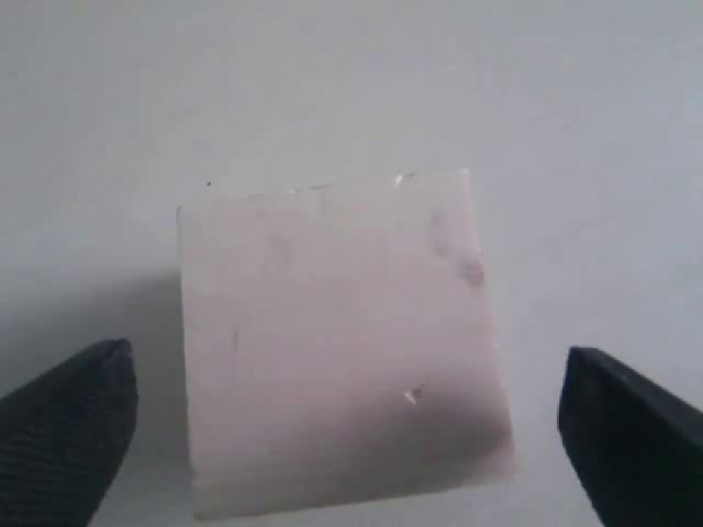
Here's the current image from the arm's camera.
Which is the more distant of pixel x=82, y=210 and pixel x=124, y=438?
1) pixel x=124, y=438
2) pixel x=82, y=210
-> 2) pixel x=82, y=210
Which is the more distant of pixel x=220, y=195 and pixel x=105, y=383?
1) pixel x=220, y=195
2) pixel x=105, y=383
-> 1) pixel x=220, y=195
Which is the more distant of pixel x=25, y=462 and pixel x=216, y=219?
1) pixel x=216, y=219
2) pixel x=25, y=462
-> 1) pixel x=216, y=219
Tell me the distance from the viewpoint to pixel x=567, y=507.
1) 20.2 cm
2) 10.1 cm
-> 1) 20.2 cm
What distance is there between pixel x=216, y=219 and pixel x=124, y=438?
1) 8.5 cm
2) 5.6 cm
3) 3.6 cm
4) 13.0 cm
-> 2) 5.6 cm
